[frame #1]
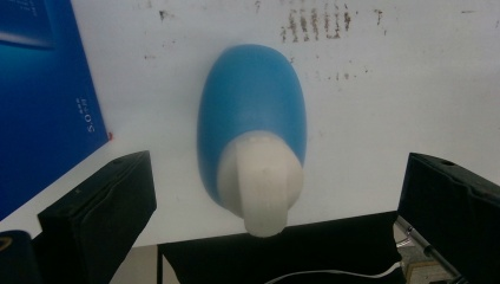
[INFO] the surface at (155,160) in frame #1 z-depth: 0.284 metres
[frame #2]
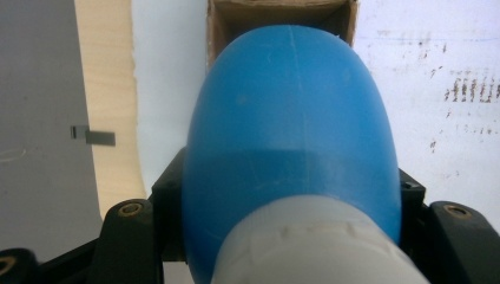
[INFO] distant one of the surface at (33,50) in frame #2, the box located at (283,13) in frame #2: the surface at (33,50) in frame #2
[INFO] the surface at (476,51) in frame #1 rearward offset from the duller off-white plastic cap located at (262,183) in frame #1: 0.194 metres
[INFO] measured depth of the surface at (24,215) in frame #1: 0.290 metres
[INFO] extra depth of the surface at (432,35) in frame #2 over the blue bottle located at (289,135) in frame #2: 0.257 metres
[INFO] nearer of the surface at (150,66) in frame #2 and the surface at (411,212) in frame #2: the surface at (411,212) in frame #2
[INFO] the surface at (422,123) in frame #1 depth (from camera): 0.305 metres
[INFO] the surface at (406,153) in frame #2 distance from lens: 0.359 metres
